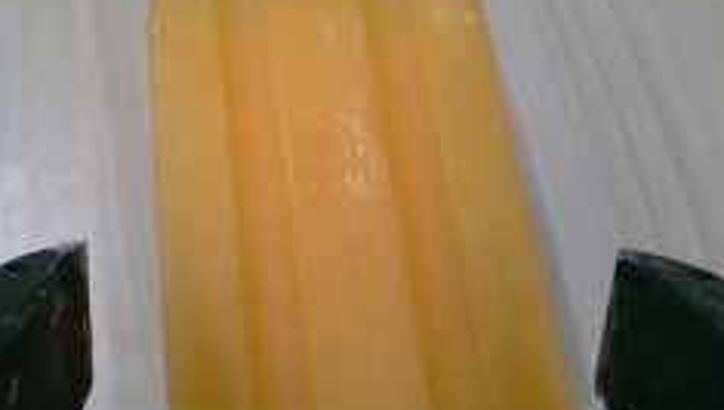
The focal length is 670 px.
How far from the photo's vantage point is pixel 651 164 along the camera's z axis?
23.7 cm

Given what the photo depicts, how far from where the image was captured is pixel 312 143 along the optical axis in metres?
0.13

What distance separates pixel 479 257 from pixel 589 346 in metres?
0.10

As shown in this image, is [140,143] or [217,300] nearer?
[217,300]

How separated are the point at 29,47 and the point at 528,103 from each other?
0.18 m

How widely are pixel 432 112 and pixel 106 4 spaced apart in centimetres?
15.6

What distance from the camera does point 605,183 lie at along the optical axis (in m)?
0.23

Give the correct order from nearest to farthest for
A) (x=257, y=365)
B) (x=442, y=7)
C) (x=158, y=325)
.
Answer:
(x=257, y=365) → (x=442, y=7) → (x=158, y=325)

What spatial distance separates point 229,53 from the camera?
136mm

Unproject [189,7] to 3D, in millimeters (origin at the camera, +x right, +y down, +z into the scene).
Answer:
(-36, -41, 138)

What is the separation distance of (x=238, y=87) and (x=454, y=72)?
4.4cm

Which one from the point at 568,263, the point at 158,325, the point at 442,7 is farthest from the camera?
the point at 568,263

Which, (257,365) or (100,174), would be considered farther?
(100,174)

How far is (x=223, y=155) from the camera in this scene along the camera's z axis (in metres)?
0.13

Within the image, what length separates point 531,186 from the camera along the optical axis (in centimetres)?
23.0

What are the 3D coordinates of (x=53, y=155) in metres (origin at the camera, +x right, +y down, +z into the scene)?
(-0.104, -0.017, 0.216)

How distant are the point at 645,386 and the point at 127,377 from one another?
152 mm

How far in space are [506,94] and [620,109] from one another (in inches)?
1.54

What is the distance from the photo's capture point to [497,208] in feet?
0.43

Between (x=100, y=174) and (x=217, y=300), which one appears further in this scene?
(x=100, y=174)

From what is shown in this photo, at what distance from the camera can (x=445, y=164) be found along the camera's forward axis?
133mm

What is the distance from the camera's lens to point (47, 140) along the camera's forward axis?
0.22 metres

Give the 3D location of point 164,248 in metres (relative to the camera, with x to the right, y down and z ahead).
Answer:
(-0.037, 0.008, 0.122)
